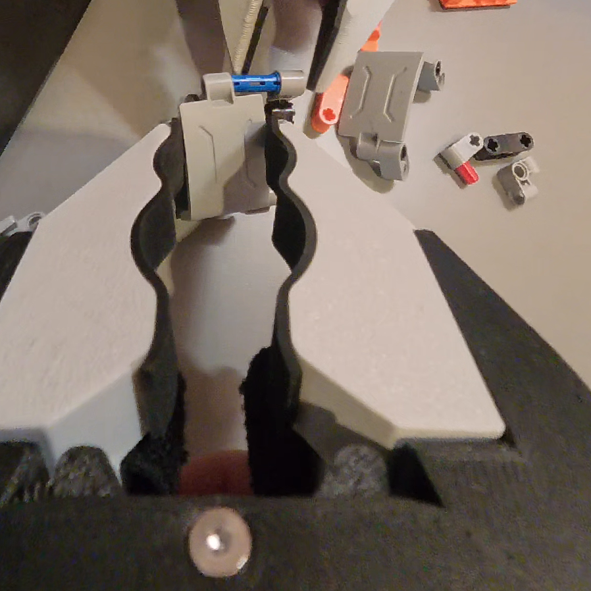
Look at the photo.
Q: Which sits closer to the camera, pixel (257,257) or pixel (578,311), in this frame?
A: pixel (257,257)
Q: Quick one: depth of pixel (301,383) in meters? Round it. Number only.
A: 0.08
Q: Let me know the depth of pixel (353,259). Use meters. Round it. Number only.
A: 0.09
Q: Does pixel (353,428) appear deeper in the image than pixel (44,128)? (yes/no)
A: No.
Q: Give the depth of pixel (213,422) relative to the camera. Use meters. Round it. Number only.
A: 0.16
Q: Pixel (301,383) to pixel (44,128), how far in meters? Round it. Number only.
A: 0.13
